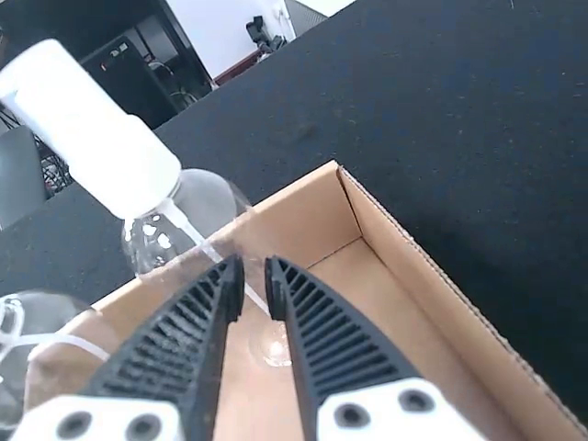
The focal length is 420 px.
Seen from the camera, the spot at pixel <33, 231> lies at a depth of 31.0 centimetres.
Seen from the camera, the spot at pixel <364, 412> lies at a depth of 7.6 centimetres.
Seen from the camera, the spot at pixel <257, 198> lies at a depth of 24.2 centimetres.
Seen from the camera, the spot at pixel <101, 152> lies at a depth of 11.5 centimetres.
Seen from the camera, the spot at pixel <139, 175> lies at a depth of 12.1 centimetres.
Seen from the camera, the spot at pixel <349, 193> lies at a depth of 17.3 centimetres.
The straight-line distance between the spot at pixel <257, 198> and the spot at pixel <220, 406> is 11.2 centimetres.
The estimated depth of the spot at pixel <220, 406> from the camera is 17.9 centimetres.
